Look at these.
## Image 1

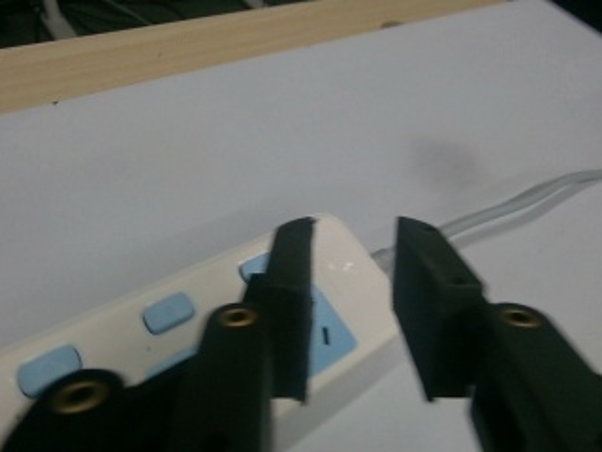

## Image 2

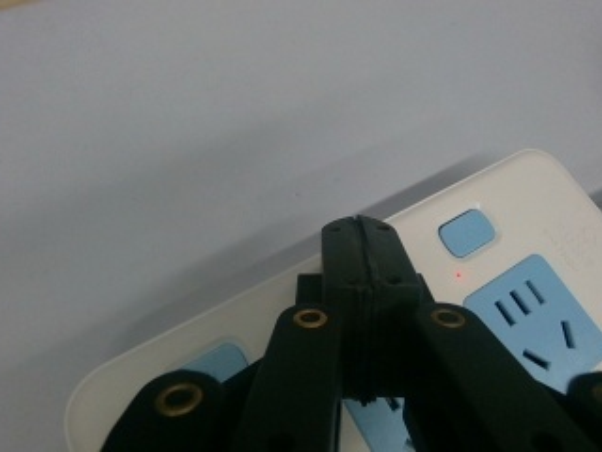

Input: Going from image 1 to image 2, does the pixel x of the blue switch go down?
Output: no
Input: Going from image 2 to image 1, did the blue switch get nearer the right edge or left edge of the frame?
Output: left edge
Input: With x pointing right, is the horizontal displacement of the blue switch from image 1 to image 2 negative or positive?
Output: positive
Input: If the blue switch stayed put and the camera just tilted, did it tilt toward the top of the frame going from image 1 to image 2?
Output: no
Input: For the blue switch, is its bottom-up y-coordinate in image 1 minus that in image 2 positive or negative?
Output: negative
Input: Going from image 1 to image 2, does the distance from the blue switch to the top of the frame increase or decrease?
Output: decrease
